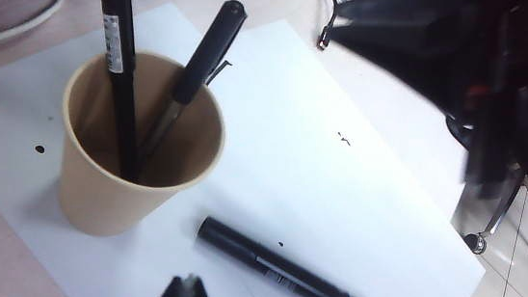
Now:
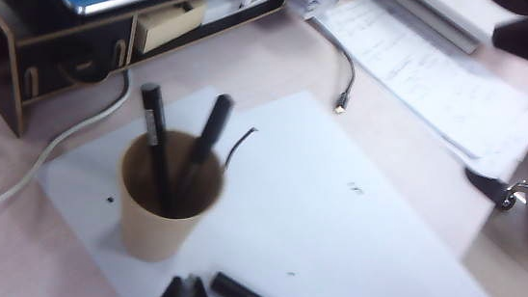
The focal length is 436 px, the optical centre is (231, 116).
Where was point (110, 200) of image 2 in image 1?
[39, 149]
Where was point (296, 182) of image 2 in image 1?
[278, 130]
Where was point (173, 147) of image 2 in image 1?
[143, 78]
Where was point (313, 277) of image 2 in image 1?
[303, 246]
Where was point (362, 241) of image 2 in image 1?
[353, 201]
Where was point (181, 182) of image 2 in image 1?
[151, 129]
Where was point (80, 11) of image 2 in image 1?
out of view
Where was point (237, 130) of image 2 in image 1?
hidden
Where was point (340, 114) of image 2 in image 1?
[322, 51]
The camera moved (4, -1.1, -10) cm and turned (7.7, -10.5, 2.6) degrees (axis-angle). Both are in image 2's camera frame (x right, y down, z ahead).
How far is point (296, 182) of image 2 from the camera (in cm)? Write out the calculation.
Match in image 1: (278, 130)
Lens distortion: small
With the camera's turn undone = (278, 130) rotated by (-7.7, 10.5, -2.6) degrees = (365, 187)
Parallax in x = 365 - 296 = 69 px
Pixels from centre = 365 - 231 = 134 px
Depth = (focal length · move right - pixels from centre · move ahead) / parallax = (436 · 4 - 134 · (-10)) / 69 = (1744 - (-1340)) / 69 = 3084 / 69 = 44.7 cm
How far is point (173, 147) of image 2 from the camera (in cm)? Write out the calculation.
Match in image 1: (143, 78)
Lens distortion: small
With the camera's turn undone = (143, 78) rotated by (-7.7, 10.5, -2.6) degrees = (224, 139)
Parallax in x = 224 - 173 = 51 px
Pixels from centre = 224 - 231 = -7 px
Depth = (focal length · move right - pixels from centre · move ahead) / parallax = (436 · 4 - (-7) · (-10)) / 51 = (1744 - 70) / 51 = 1674 / 51 = 32.8 cm
